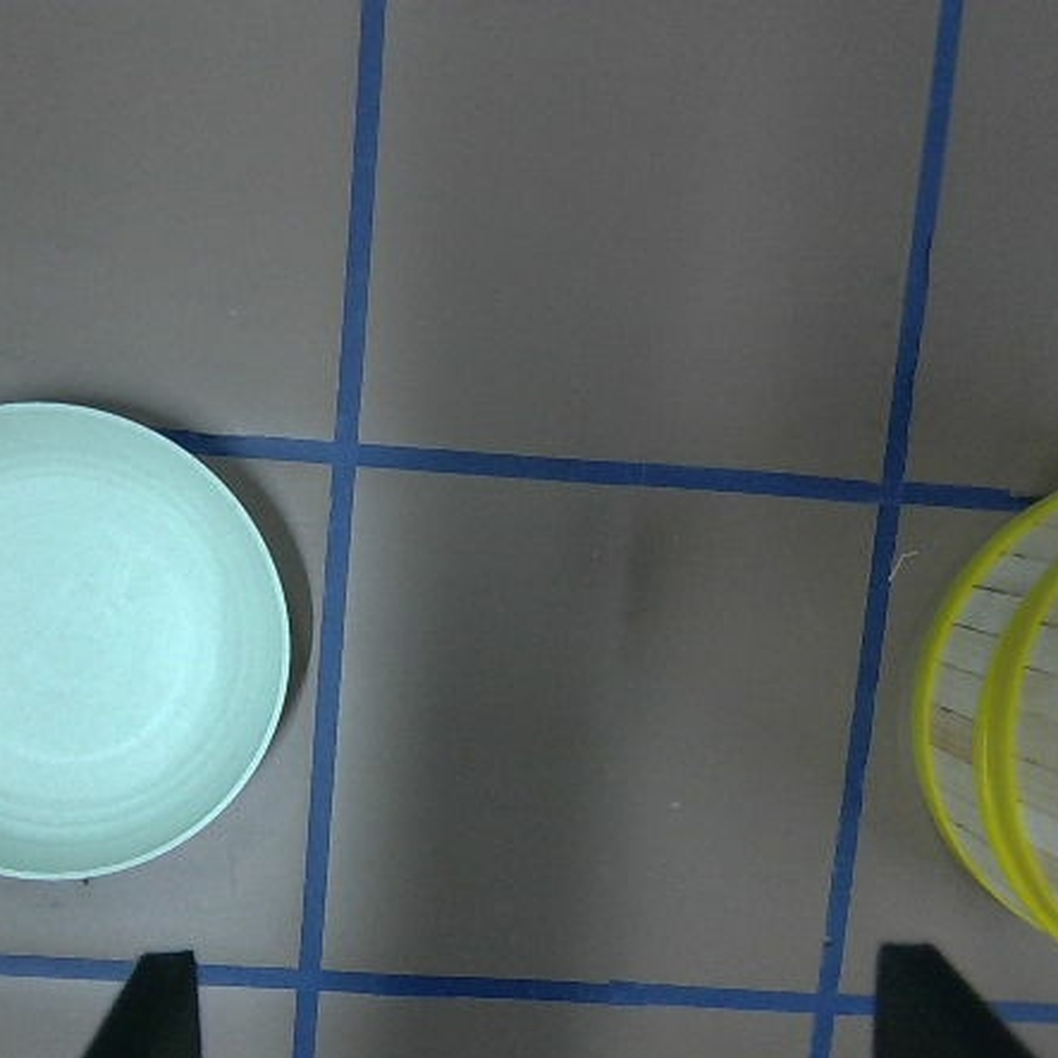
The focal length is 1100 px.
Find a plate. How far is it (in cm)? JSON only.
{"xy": [46, 614], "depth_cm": 48.1}
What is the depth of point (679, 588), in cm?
49.4
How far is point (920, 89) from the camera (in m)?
0.474
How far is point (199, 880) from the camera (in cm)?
50.0
